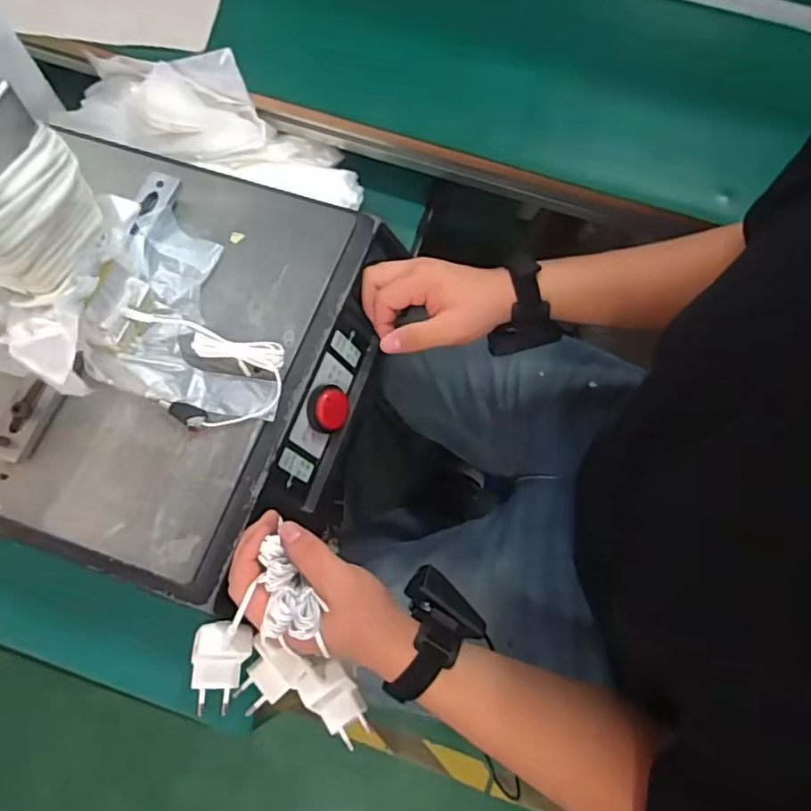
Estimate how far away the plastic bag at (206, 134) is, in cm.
63.2
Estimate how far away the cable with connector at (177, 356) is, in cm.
48.1
